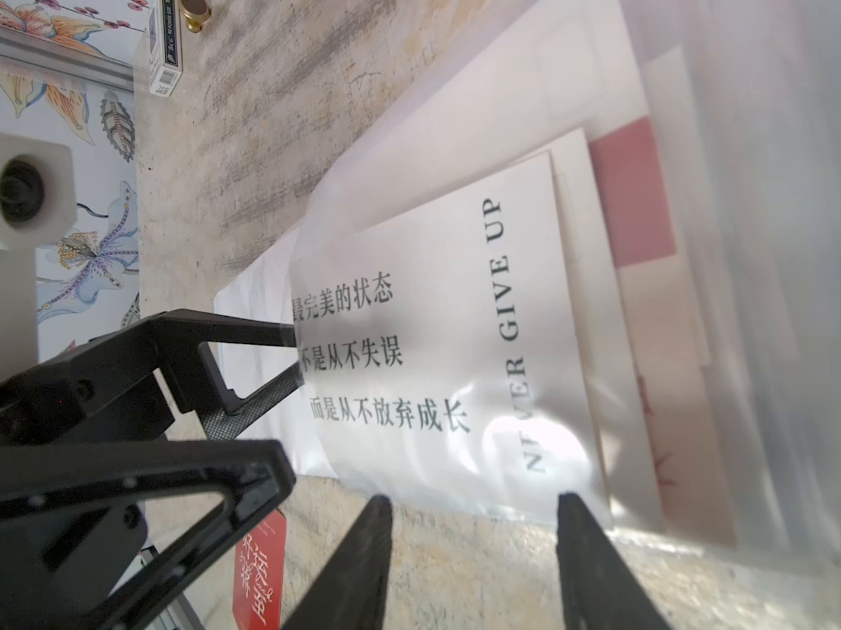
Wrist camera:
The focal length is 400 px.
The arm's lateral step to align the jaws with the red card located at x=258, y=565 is 0.177 m left.
